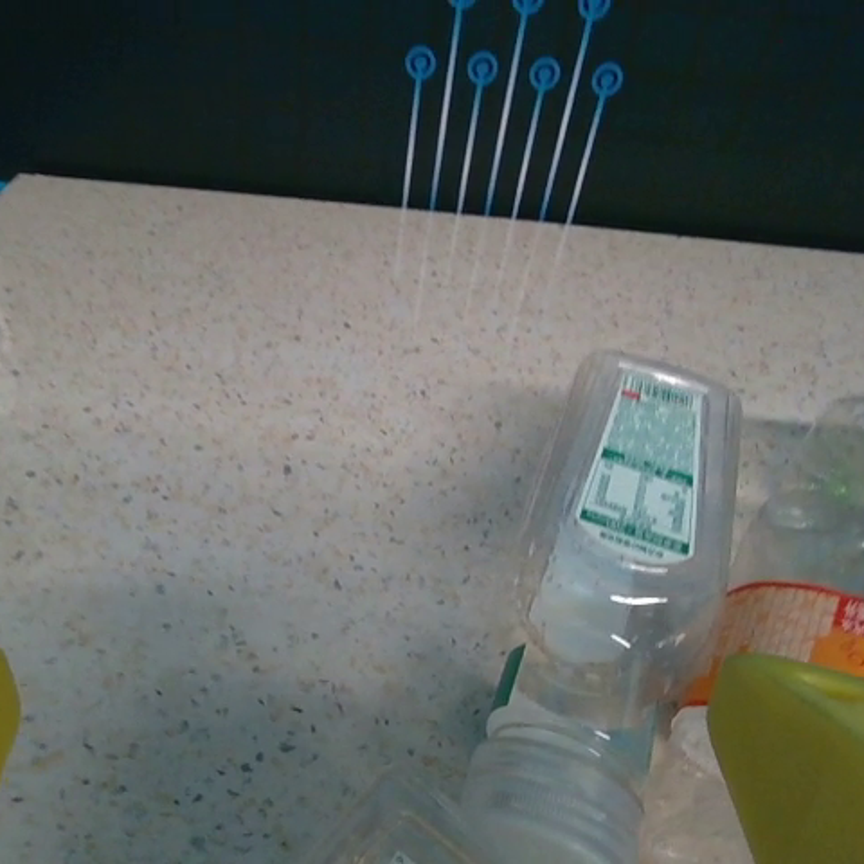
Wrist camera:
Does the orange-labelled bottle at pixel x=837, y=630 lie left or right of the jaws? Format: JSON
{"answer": "right"}

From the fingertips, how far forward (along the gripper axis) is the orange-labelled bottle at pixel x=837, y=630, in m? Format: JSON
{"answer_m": 0.07}

